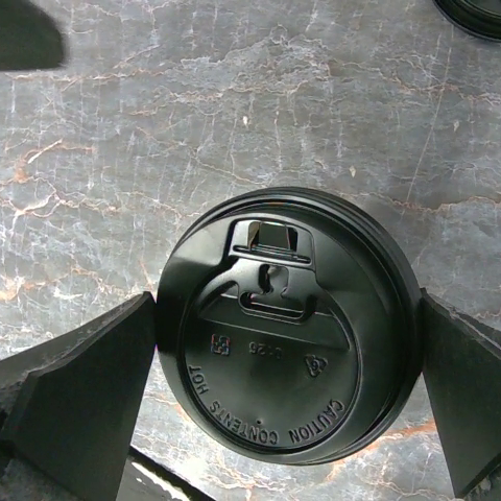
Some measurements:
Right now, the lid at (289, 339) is 1.8 cm from the gripper tips.
